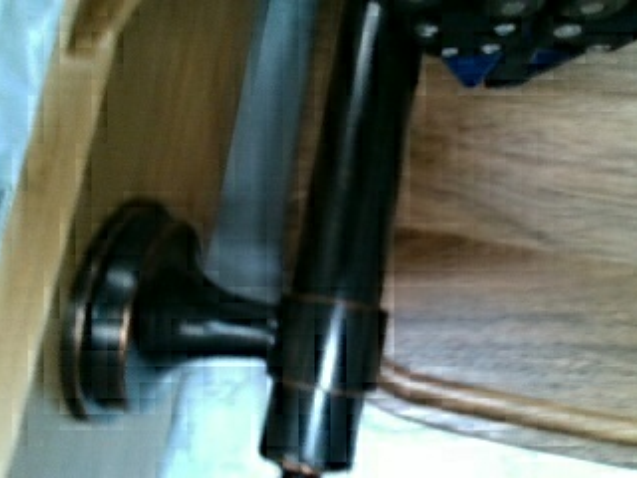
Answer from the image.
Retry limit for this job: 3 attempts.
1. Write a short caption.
A dark metal bar with a round mounting base sits near wood-grain surfaces in a blurry close-up.
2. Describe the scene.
A glossy black or dark bronze bar with a round flared base fills the middle of the view, with coppery lines along its edges. Wood-grain surfaces are on both sides, and a pale, bright area shows at the bottom. Part of a dark device with screws and a bit of blue is at the top right, and the image is somewhat blurry.
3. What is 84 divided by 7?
84 divided by 7 is 12.
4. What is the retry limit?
The retry limit is 3 attempts.
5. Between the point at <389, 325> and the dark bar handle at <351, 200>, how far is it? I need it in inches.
3.5in
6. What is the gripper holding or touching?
It isn't clear that the gripper is holding anything, though the dark bar passes right beside the screwed device at the top.
